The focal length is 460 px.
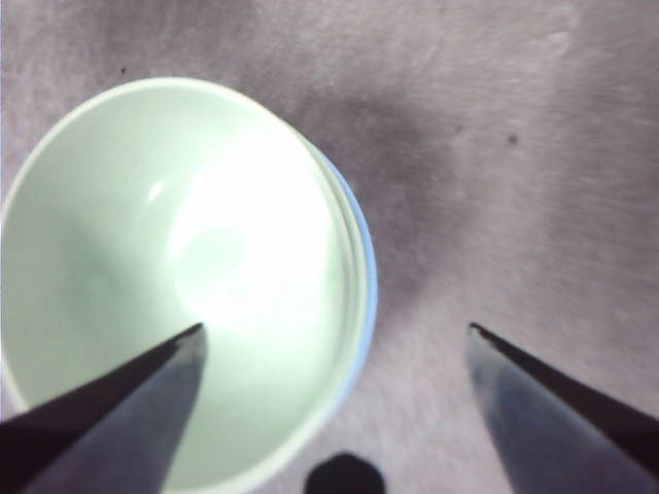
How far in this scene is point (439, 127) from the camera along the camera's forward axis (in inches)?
8.50

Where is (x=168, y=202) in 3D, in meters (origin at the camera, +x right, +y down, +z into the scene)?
(-0.077, -0.020, 0.212)

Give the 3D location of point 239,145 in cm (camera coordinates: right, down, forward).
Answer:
(-4.1, -4.2, 19.3)

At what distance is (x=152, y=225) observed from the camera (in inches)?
8.40

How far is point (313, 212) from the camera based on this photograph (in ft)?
0.65

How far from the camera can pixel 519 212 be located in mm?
204

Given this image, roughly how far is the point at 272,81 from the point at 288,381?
15.0 cm

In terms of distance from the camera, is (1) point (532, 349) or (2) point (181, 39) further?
(2) point (181, 39)

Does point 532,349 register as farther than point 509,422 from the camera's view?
Yes

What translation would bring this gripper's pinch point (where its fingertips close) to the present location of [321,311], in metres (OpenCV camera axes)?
(-0.007, 0.002, 0.063)

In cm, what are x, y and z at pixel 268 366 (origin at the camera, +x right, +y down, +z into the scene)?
(-3.0, 5.2, 19.8)

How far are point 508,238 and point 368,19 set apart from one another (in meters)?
0.13

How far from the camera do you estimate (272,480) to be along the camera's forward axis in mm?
228

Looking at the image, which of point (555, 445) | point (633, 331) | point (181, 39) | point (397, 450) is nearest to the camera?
point (555, 445)

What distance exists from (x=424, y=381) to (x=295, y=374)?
0.06 meters

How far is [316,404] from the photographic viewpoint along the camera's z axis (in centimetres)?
15.6

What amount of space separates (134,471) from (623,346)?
184mm

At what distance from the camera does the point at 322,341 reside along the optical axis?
191mm

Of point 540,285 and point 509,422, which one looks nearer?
point 509,422

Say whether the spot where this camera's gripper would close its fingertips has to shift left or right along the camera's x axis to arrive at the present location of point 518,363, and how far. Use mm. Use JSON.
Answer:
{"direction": "right", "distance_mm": 41}

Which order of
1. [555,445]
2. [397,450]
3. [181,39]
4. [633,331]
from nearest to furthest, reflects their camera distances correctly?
1. [555,445]
2. [633,331]
3. [397,450]
4. [181,39]

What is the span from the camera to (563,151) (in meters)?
0.20

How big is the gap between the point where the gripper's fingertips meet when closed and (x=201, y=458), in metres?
0.07

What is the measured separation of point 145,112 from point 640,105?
0.20 meters

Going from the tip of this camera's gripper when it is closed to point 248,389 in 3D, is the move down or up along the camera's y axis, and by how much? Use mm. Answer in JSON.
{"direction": "down", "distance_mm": 34}

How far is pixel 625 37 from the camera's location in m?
0.20

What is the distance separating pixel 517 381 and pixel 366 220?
0.419 ft
